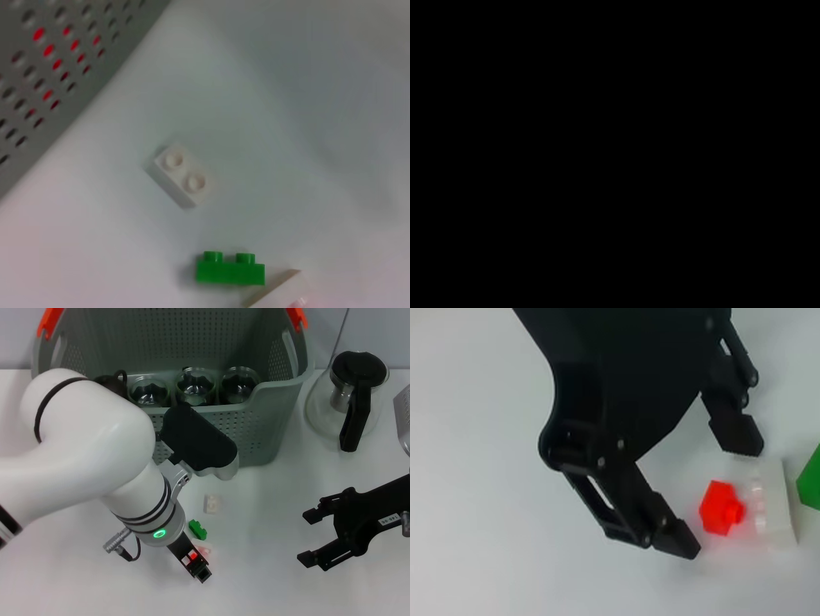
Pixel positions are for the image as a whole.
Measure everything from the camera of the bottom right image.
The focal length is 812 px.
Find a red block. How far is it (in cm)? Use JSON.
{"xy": [722, 506], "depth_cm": 31.6}
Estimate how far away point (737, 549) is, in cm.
31.7
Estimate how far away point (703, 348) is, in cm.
27.1
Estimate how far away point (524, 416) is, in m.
0.395
